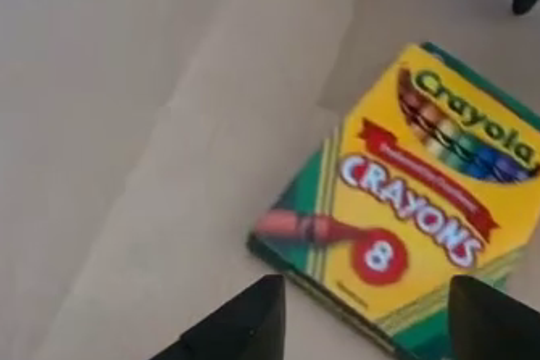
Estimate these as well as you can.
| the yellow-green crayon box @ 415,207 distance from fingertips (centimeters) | 5.8 |
